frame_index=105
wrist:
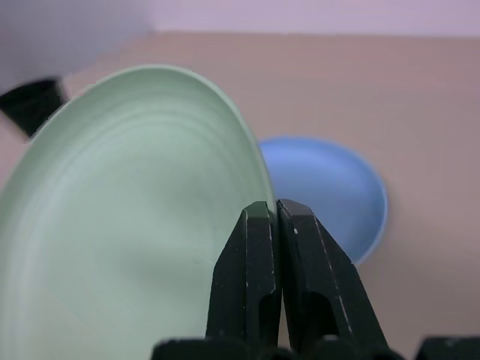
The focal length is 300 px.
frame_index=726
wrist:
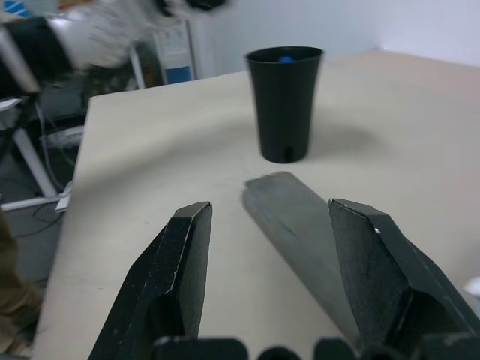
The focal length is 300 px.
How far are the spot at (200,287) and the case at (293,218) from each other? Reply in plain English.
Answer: The Euclidean distance from the spot at (200,287) to the case at (293,218) measures 14.3 centimeters.
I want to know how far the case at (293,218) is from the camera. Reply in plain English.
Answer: The distance between the camera and the case at (293,218) comes out to 21.3 centimeters.
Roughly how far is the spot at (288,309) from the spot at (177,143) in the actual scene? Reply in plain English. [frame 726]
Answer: Measured in 3D, the distance from the spot at (288,309) to the spot at (177,143) is 27.5 centimeters.
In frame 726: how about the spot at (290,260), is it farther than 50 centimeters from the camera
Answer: no
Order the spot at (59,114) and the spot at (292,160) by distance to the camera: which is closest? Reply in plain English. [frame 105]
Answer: In the comparison between the spot at (59,114) and the spot at (292,160), the closer to the camera is the spot at (59,114).
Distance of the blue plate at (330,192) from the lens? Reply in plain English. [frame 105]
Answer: The distance between the lens and the blue plate at (330,192) is 28.2 centimeters.
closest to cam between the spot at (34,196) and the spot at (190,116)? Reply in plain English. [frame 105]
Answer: Out of the spot at (34,196) and the spot at (190,116), closest to the camera is the spot at (190,116).
